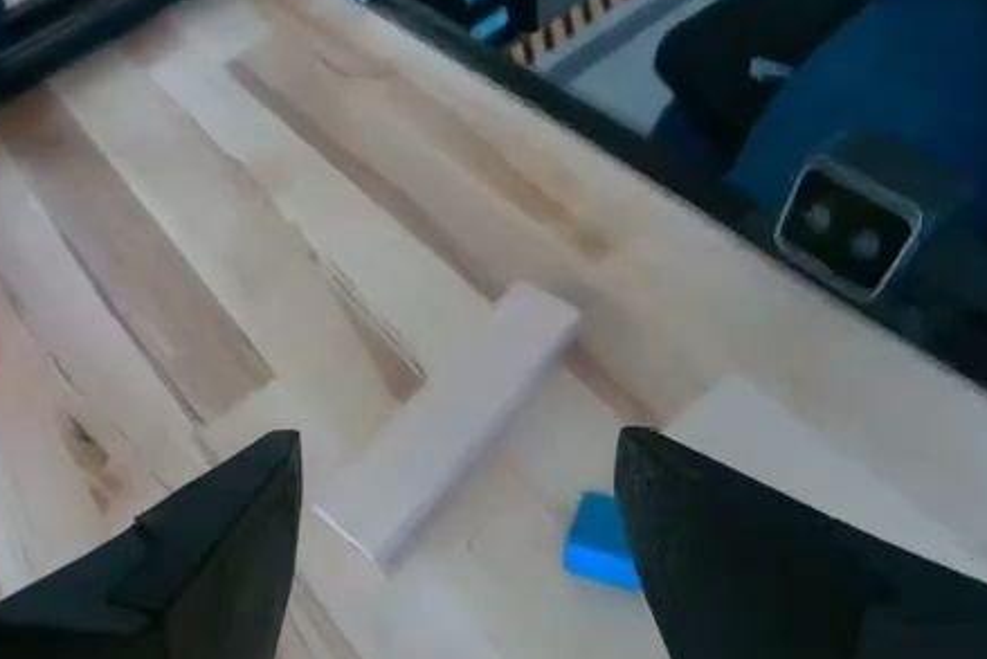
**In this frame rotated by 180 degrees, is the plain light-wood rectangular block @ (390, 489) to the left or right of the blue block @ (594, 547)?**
right

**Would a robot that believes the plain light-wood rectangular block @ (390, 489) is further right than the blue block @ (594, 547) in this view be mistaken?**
yes

